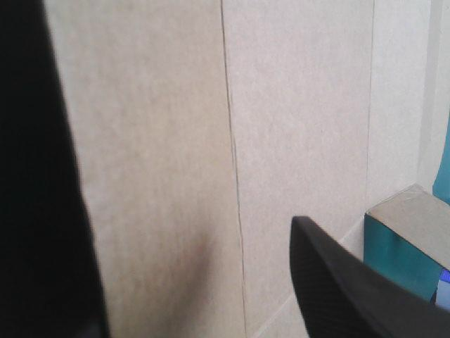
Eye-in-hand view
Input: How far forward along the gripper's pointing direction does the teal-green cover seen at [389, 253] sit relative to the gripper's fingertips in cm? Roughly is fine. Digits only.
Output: 20
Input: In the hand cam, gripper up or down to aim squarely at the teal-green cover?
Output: down
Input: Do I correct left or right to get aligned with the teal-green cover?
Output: right
